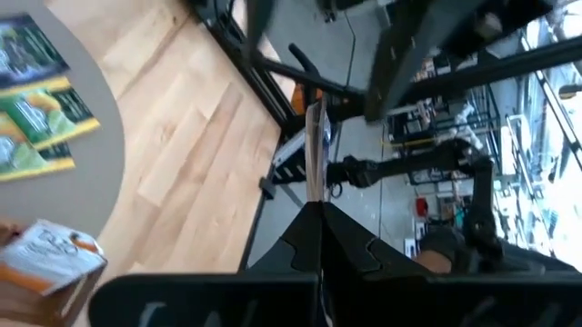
3D dist the spot at pixel (x=387, y=66) to the orange-and-white sachet near (x=50, y=254)	311 mm
the orange-and-white sachet near (x=50, y=254) camera distance	257 mm
closest to lens, the spot at pixel (x=387, y=77) or the spot at pixel (x=390, y=202)	the spot at pixel (x=387, y=77)
dist the spot at pixel (x=513, y=27) to the spot at pixel (x=271, y=192)	558 mm
